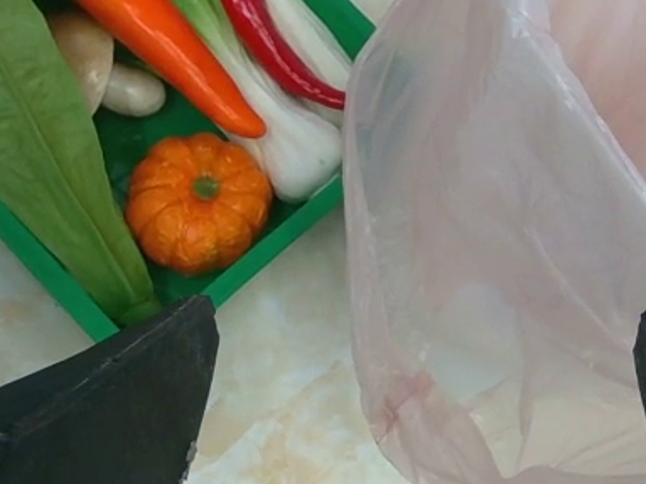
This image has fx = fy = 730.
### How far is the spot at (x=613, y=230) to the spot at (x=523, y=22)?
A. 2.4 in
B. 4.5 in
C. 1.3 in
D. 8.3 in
A

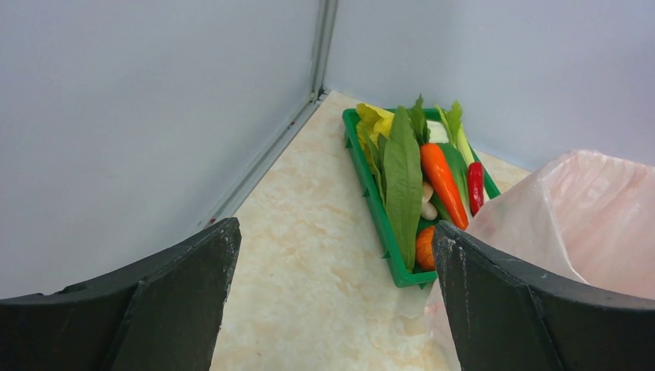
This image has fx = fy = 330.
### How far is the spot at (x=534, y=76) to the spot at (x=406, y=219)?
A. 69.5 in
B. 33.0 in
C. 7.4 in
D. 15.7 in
D

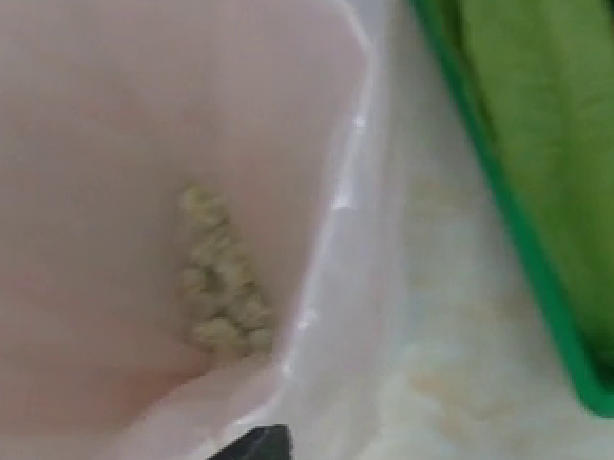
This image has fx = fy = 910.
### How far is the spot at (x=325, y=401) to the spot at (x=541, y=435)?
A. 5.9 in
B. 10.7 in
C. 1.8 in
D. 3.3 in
B

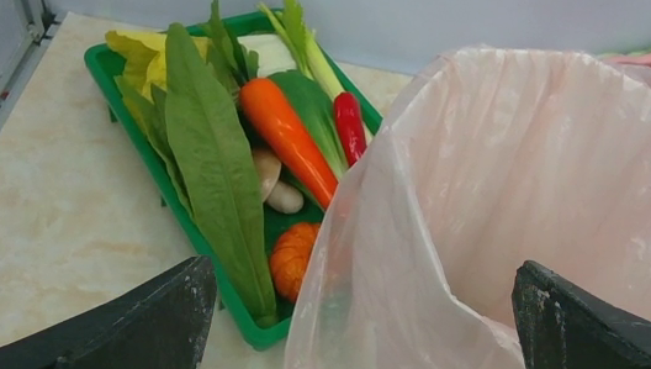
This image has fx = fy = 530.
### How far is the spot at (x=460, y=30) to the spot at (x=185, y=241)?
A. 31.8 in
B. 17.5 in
B

